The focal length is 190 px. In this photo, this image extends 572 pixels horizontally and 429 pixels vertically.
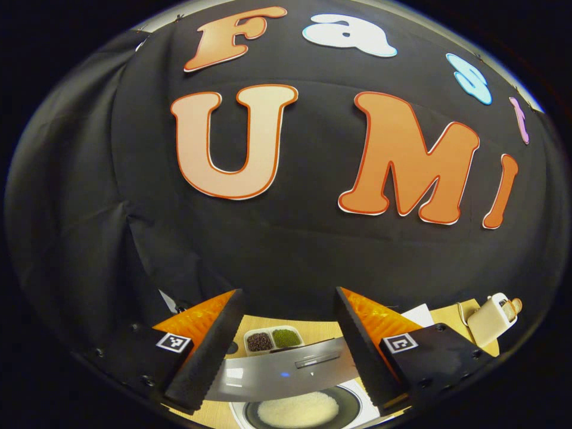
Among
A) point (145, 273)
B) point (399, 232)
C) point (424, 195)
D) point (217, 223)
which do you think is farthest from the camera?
point (145, 273)

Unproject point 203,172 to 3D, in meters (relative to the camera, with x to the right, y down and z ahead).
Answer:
(-0.204, -0.118, 0.429)

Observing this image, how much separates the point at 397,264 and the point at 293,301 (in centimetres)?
35.6

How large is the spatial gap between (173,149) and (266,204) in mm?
313

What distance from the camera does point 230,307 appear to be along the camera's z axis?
0.12m

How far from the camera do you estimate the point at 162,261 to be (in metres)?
0.62

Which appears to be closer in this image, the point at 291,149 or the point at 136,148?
the point at 291,149

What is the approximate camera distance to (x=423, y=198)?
1.206 ft

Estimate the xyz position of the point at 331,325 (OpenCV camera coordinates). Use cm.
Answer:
(13.9, 38.7, 48.1)

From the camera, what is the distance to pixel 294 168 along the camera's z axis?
39.0 cm

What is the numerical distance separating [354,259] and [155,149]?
66.6 cm

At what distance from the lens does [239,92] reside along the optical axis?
327mm

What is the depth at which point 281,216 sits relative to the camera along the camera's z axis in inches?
17.39

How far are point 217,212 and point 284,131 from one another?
11.09 inches

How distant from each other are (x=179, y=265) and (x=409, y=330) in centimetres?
78.0

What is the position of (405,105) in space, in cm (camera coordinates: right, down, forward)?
(25.7, -26.9, 28.6)

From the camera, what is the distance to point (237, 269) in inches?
21.55

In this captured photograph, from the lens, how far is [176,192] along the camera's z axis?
19.32 inches

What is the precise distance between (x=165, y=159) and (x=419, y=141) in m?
0.65

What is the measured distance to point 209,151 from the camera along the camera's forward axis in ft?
1.32

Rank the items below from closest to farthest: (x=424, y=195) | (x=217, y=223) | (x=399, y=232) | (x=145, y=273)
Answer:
1. (x=424, y=195)
2. (x=399, y=232)
3. (x=217, y=223)
4. (x=145, y=273)

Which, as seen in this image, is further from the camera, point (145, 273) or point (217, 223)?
point (145, 273)

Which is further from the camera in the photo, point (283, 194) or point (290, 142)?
point (283, 194)
